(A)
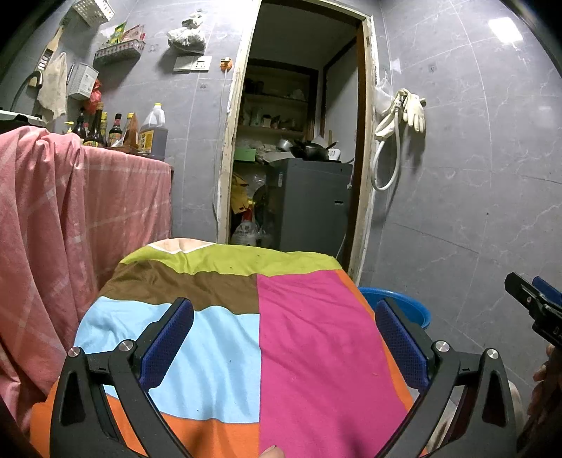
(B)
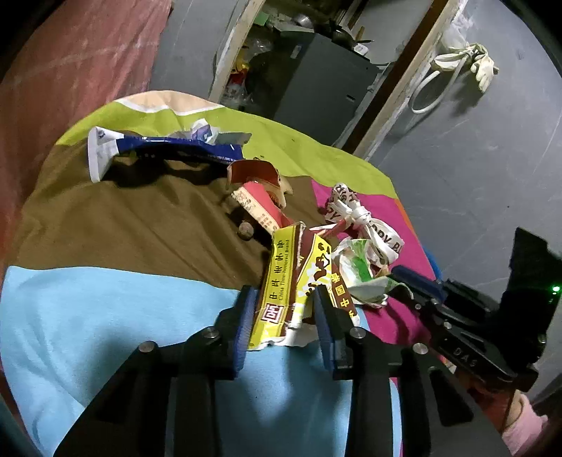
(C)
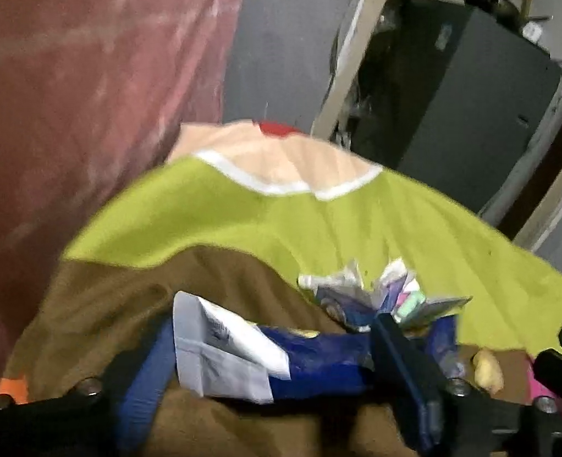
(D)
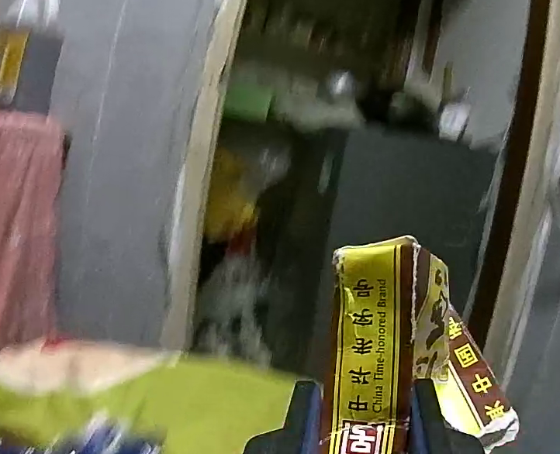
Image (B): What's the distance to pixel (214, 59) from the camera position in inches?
18.1 inches.
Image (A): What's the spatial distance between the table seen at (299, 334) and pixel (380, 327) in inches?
6.7 inches.
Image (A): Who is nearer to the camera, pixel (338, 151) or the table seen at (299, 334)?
The table seen at (299, 334).
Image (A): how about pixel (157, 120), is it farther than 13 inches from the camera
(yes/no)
Yes.
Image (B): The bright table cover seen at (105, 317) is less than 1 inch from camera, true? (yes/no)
No.
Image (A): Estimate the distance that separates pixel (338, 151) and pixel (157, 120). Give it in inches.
54.1 inches.
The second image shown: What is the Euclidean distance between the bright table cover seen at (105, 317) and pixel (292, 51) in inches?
50.8 inches.
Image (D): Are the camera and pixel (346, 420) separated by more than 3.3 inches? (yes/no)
Yes.
